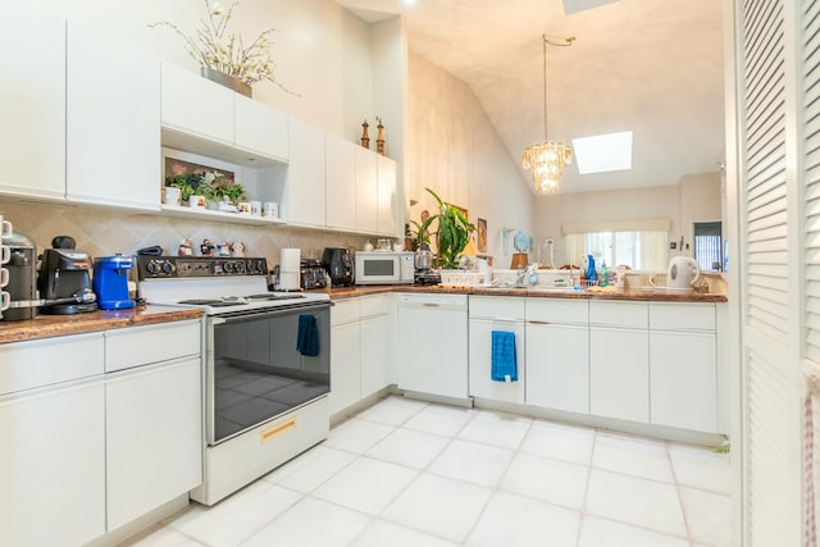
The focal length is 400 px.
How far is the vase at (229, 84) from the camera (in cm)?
228.3
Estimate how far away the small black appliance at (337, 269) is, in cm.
322.5
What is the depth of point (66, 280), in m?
1.591
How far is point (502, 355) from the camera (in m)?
2.691
